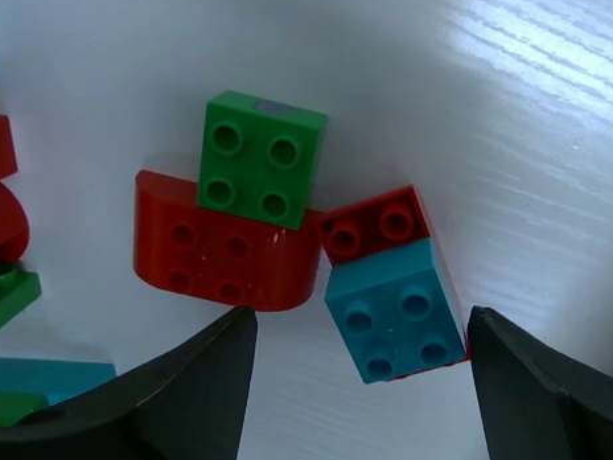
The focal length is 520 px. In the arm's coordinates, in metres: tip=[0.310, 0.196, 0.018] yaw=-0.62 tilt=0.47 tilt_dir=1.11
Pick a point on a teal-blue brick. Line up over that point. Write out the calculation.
Teal-blue brick: pixel (391, 309)
Spot straight below the gripper: (360, 318)
Offset right in the picture: about 0.009 m
Offset up in the picture: about 0.006 m
Picture right, in the arm's axes = (cos(yaw), sin(yaw)) = (cos(-0.62), sin(-0.62)) = (0.814, -0.581)
Picture up, in the arm's axes = (-sin(yaw), cos(yaw)) = (0.581, 0.814)
Move = offset right * picture right + offset up * picture up = 0.009 * (0.814, -0.581) + 0.006 * (0.581, 0.814) = (0.011, 0.000) m
Goal = tip + move = (0.310, 0.196) + (0.011, 0.000) = (0.321, 0.196) m
Distance to move = sqrt(0.011^2 + 0.000^2) = 0.011 m
Already lined up (within 0.02 m)? 0.011 < 0.02, so yes
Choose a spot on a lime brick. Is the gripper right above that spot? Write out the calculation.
Lime brick: pixel (262, 144)
Spot straight below the gripper: (360, 318)
Offset right in the picture: about -0.028 m
Offset up in the picture: about 0.048 m
Picture right, in the arm's axes = (cos(yaw), sin(yaw)) = (cos(-0.62), sin(-0.62)) = (0.814, -0.581)
Picture up, in the arm's axes = (-sin(yaw), cos(yaw)) = (0.581, 0.814)
Move = offset right * picture right + offset up * picture up = -0.028 * (0.814, -0.581) + 0.048 * (0.581, 0.814) = (0.005, 0.055) m
Goal = tip + move = (0.310, 0.196) + (0.005, 0.055) = (0.315, 0.251) m
Distance to move = sqrt(0.005^2 + 0.055^2) = 0.055 m
Lined up (within 0.02 m)? 0.055 >= 0.02, so no
